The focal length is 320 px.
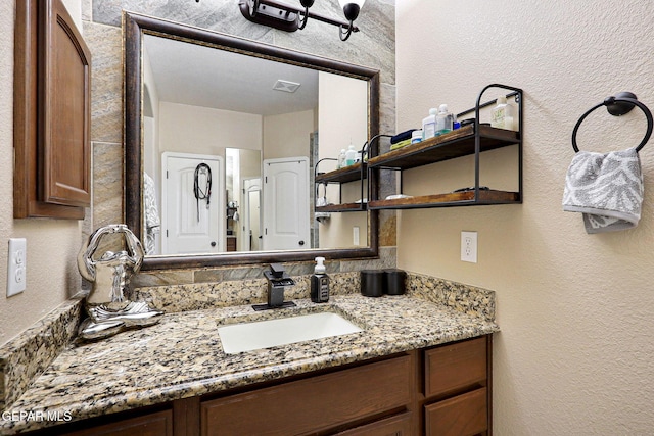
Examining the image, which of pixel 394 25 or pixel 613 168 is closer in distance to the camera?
pixel 613 168

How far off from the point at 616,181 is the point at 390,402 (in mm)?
870

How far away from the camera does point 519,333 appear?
1094 millimetres

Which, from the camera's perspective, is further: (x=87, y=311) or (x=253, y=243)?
(x=253, y=243)

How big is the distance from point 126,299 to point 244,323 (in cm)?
42

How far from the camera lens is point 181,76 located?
1322mm

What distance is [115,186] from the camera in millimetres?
1206

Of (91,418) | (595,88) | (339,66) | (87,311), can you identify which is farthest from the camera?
(339,66)

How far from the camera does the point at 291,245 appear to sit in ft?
4.93

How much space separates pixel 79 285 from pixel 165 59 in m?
0.94

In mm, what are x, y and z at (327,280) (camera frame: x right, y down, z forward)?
(2, 282, 1430)

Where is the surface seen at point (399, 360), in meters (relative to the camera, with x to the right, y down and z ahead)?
(0.23, 0.46, 1.01)

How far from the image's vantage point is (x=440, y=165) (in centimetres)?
142

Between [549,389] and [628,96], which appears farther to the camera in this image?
[549,389]

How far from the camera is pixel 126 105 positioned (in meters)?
1.20

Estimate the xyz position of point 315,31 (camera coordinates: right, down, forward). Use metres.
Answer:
(-0.06, -0.91, 1.54)

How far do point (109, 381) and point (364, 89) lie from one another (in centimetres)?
157

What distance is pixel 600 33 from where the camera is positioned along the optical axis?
0.87 meters

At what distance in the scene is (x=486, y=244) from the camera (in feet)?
3.99

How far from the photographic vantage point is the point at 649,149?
772mm

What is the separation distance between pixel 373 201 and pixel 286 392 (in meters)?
0.89

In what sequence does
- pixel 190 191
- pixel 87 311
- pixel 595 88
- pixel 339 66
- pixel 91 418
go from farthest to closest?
pixel 339 66
pixel 190 191
pixel 87 311
pixel 595 88
pixel 91 418

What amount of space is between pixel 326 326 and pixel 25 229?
1.03m
